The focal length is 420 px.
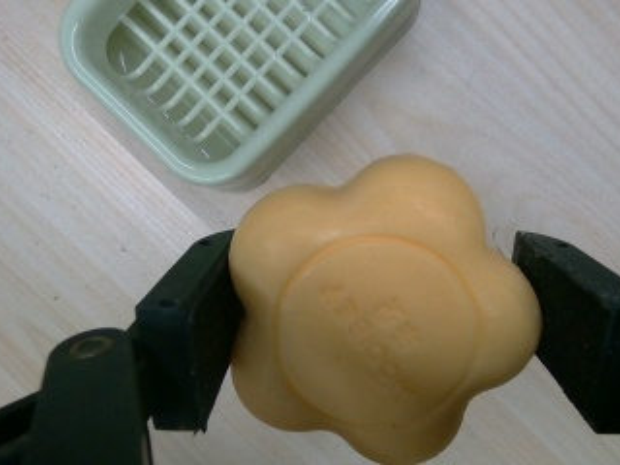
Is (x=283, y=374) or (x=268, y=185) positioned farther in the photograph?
(x=268, y=185)

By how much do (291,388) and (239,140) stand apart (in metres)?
0.110

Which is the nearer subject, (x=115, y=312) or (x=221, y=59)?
(x=221, y=59)

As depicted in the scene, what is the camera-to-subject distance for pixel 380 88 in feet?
0.573

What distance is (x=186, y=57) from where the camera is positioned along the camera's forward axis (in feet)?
0.541

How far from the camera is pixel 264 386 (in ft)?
0.272

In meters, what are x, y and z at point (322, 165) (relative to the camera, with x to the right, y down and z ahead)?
(0.006, -0.028, 0.179)

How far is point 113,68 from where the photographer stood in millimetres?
162

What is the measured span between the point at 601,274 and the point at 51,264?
207 millimetres

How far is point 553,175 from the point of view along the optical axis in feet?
0.557

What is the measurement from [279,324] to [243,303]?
13 mm

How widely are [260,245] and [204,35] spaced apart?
0.121 metres

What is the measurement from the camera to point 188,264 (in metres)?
0.082

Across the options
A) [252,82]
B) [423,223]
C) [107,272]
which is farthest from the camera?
[107,272]

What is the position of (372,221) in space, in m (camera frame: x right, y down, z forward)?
(0.011, -0.002, 0.073)

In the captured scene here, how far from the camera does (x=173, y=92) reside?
16.6cm

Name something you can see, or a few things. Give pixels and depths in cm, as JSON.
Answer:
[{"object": "dish", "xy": [223, 80], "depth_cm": 16.3}]

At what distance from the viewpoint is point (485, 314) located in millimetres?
72
